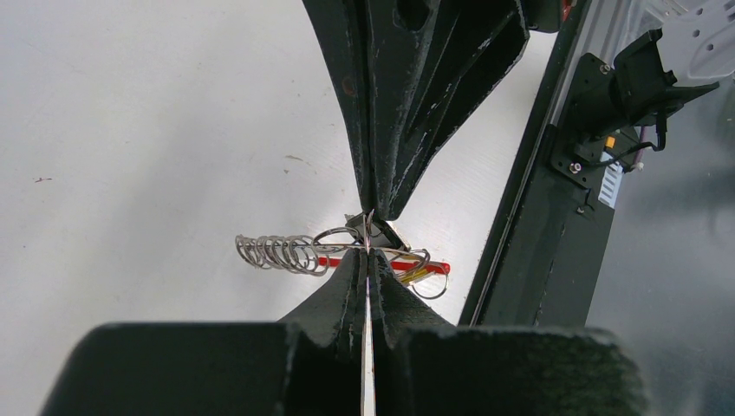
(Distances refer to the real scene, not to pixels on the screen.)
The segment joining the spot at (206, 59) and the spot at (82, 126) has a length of 130 mm.
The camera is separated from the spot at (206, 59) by 382 mm.
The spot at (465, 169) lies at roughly 445 mm from the camera.
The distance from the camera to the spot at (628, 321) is 475 mm.
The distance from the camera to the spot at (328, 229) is 384 mm.
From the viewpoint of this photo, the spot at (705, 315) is 516 mm away.
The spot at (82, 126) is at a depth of 338 mm.
